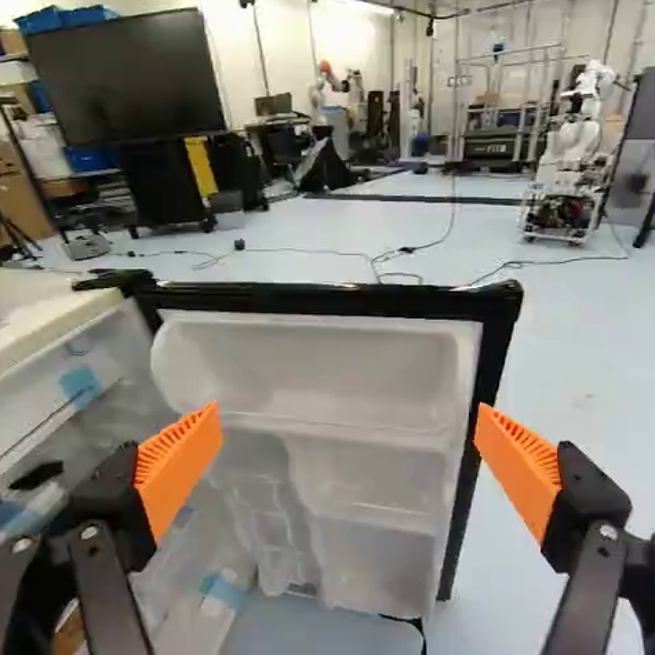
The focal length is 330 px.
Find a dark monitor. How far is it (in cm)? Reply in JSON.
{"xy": [126, 79], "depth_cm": 298.7}
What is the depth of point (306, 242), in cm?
316.2
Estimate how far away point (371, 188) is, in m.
4.997
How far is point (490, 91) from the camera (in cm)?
562.1
